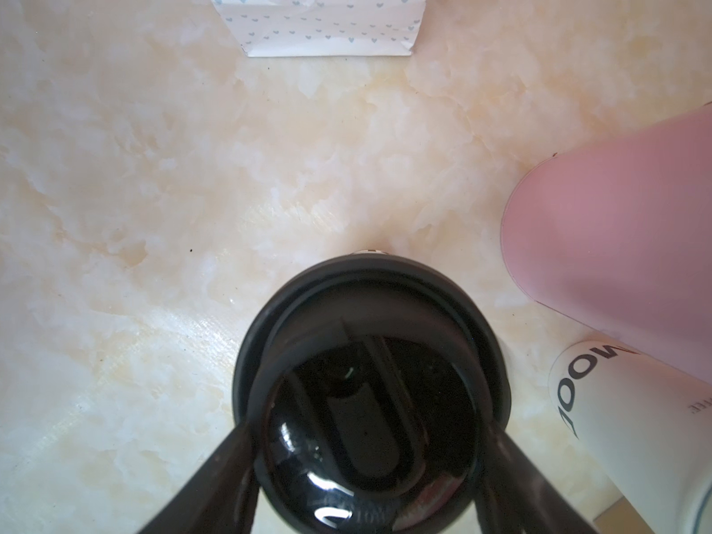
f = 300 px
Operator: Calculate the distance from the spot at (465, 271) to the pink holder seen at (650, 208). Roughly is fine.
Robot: 118 mm
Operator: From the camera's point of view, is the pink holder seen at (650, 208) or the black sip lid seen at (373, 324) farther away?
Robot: the pink holder
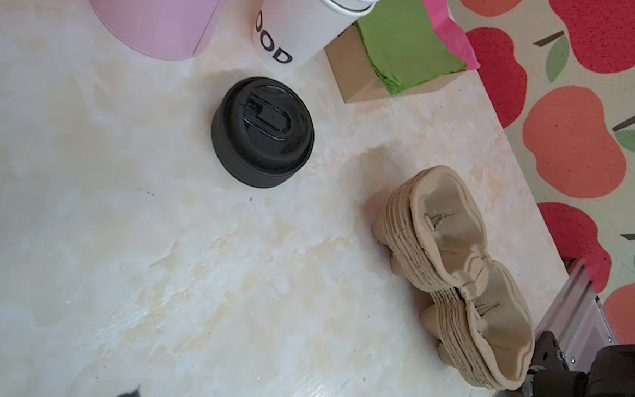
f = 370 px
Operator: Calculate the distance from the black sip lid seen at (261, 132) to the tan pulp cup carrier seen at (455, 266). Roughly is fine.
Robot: 225 mm
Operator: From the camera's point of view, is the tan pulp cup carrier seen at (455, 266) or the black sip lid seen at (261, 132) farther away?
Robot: the tan pulp cup carrier
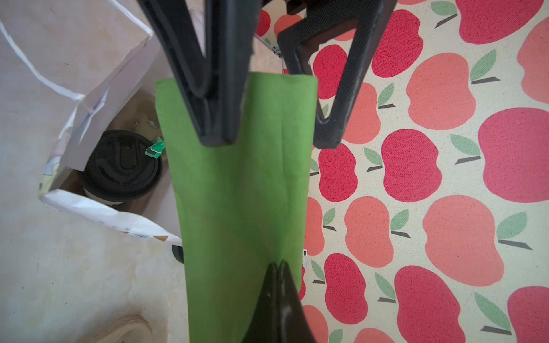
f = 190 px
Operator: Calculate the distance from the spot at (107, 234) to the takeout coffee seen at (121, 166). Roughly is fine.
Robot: 175 mm
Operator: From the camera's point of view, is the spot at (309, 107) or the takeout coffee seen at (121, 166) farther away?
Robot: the takeout coffee seen at (121, 166)
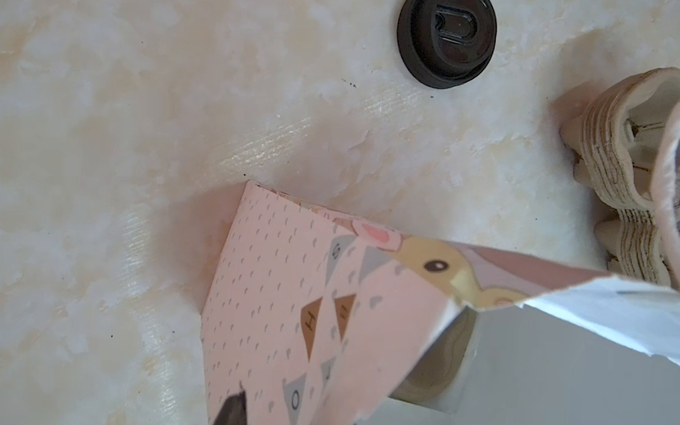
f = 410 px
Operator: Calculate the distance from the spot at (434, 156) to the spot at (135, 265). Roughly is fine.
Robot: 276 mm
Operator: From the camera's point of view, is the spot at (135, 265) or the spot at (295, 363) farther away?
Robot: the spot at (135, 265)
